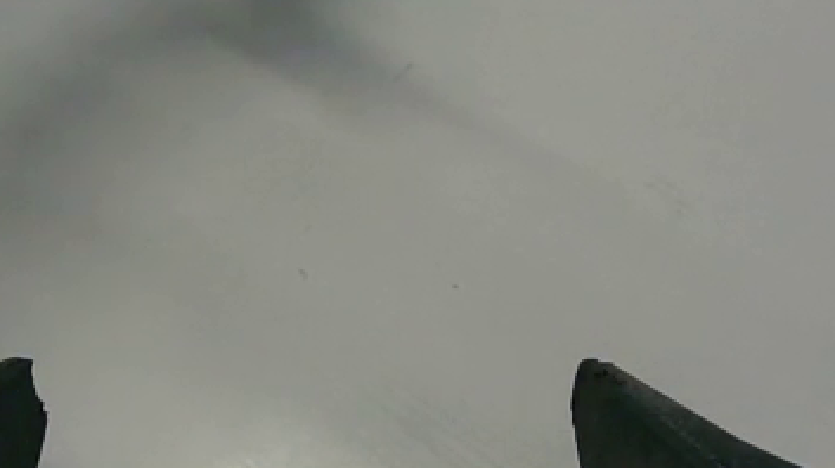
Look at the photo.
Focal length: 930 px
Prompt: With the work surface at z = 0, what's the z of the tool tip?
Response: 24 centimetres.

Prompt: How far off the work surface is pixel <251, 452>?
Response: 0 centimetres.

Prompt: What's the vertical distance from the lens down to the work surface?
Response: 36 centimetres.

